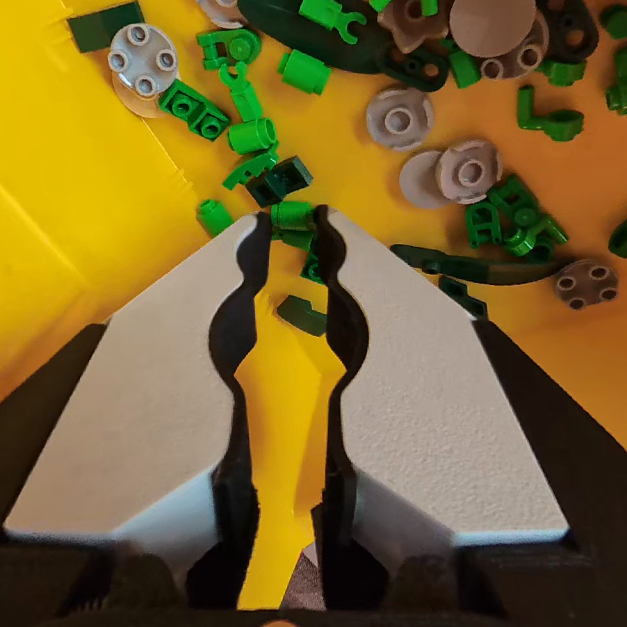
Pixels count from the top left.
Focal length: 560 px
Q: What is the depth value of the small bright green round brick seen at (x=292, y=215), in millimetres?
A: 147
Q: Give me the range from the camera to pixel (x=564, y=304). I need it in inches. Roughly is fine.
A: 6
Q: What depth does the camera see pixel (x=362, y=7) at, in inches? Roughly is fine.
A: 4
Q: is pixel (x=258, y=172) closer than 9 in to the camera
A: Yes
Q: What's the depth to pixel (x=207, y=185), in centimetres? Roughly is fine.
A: 15
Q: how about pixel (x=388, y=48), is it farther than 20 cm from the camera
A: No
